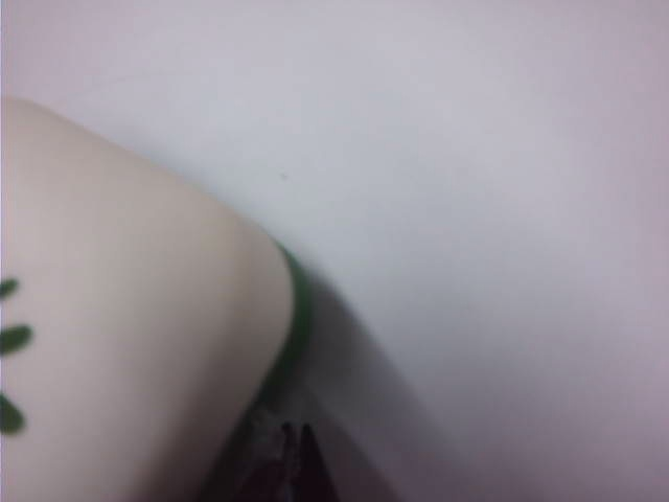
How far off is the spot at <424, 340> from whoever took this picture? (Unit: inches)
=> 4.7
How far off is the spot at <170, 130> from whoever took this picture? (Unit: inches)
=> 6.0
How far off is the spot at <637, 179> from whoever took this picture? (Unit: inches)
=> 4.7
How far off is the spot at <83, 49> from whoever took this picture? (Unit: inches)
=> 6.7
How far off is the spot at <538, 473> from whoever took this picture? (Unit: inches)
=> 4.3
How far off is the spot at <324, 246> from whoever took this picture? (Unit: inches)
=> 5.2
